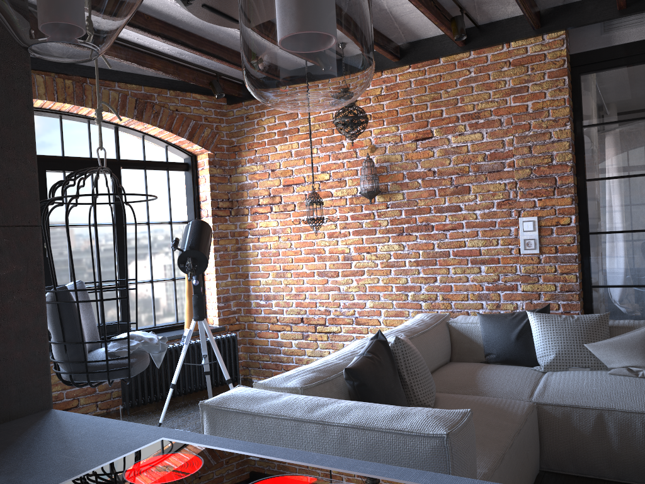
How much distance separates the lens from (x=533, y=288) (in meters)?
3.94

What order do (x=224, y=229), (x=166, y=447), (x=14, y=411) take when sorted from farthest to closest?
1. (x=224, y=229)
2. (x=14, y=411)
3. (x=166, y=447)

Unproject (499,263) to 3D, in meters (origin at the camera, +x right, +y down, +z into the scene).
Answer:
(1.28, 0.13, 4.05)

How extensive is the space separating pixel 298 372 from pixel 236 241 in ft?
9.42

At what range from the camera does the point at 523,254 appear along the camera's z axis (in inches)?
156

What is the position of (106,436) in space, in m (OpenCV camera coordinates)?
(-0.49, 0.43, 1.27)

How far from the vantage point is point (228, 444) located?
1.17 meters

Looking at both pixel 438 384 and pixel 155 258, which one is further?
pixel 155 258

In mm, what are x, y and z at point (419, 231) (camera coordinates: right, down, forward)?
(753, -109, 4352)

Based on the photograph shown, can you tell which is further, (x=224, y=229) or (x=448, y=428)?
(x=224, y=229)

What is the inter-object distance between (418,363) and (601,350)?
1164 mm

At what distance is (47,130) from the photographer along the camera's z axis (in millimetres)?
38457

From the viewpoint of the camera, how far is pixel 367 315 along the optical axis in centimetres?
461

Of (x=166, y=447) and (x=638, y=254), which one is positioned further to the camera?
(x=638, y=254)

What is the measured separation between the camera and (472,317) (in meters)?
3.92

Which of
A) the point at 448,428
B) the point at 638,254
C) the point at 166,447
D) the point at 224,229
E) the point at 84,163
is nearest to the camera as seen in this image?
the point at 166,447

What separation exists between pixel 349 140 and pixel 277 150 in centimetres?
73

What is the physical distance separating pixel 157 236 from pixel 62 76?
125 feet

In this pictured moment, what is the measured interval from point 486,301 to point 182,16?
287 cm

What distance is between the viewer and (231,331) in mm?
5219

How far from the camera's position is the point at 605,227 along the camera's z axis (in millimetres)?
3878

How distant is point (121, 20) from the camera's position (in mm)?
1146

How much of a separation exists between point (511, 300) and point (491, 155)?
1.05 meters
